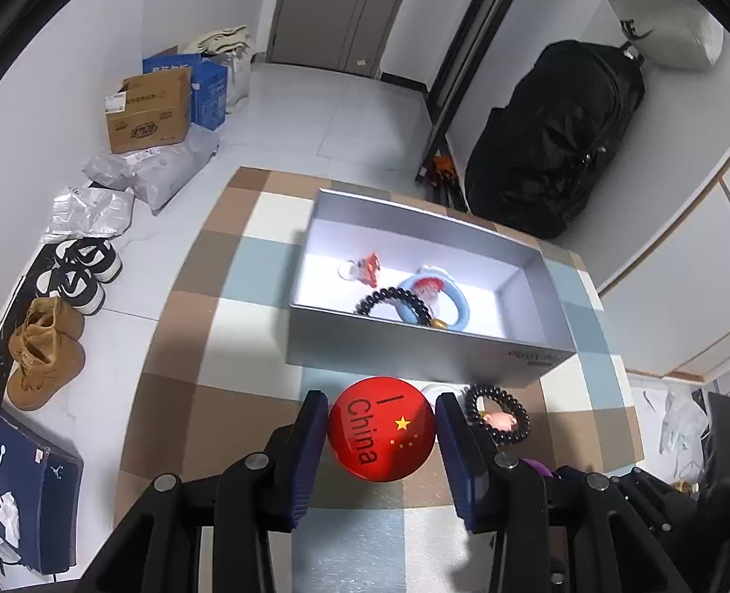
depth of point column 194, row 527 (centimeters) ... 5.8
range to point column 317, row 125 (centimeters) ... 127.3
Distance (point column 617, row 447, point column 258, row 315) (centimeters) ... 33.5
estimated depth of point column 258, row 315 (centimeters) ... 20.3
